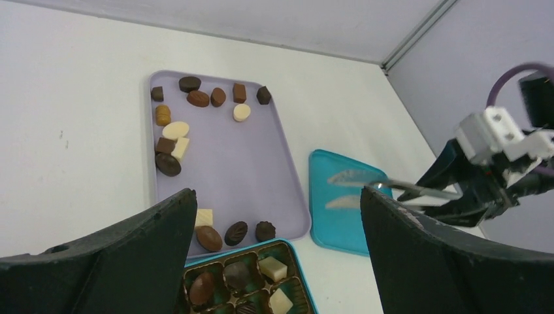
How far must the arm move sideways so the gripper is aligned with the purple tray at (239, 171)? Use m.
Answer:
Left by 0.061 m.
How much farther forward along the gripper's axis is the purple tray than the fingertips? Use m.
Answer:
~0.181 m.
